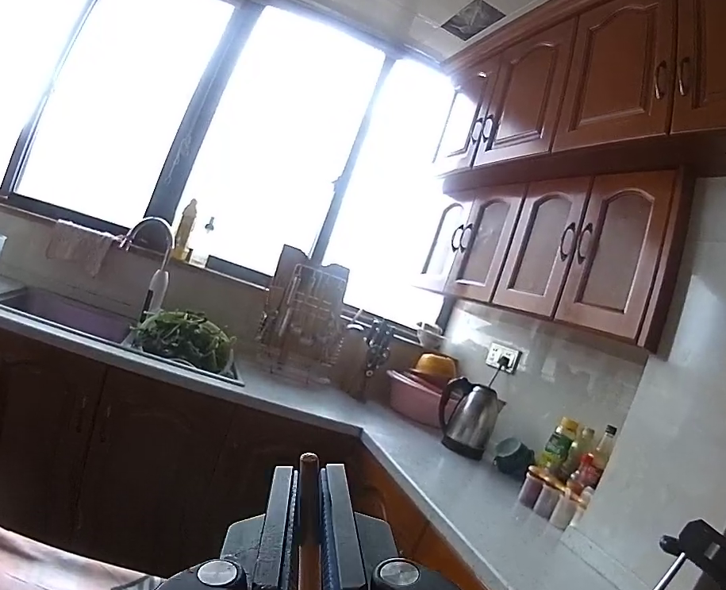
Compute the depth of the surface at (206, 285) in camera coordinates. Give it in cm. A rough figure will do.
About 169 centimeters from the camera.
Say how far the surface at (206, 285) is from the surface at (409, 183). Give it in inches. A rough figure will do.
~39 inches
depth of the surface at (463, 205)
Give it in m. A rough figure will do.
Around 1.84 meters.
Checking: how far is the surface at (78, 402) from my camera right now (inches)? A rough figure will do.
About 42 inches.
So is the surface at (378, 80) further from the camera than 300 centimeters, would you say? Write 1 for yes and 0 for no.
0
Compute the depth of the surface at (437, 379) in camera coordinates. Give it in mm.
Around 1733 millimeters.
